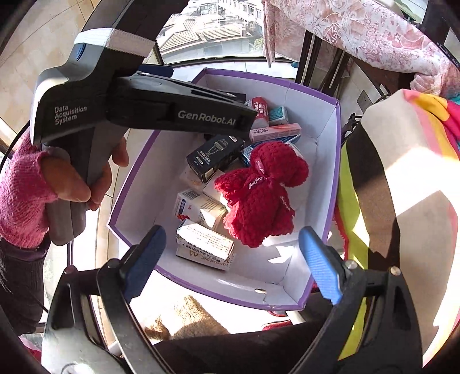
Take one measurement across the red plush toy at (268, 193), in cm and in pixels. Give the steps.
Actual span: about 12.6 cm
Endpoints: (226, 228), (307, 163)
Apparent span = sqrt((307 - 226)^2 + (228 - 163)^2) = 104 px
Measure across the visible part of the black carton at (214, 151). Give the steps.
Actual span: about 4.6 cm
Endpoints: (207, 141), (226, 166)
Apparent span = sqrt((226 - 207)^2 + (166 - 141)^2) = 31 px
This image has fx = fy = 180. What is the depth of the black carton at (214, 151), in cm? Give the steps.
Distance from the camera = focal length * actual span / apparent span = 180 * 4.6 / 31 = 26.7 cm
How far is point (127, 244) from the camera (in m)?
0.157
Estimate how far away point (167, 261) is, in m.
0.182
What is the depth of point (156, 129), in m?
0.071
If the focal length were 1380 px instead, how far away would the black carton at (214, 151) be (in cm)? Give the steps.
Distance from the camera = focal length * actual span / apparent span = 1380 * 4.6 / 31 = 204.8 cm
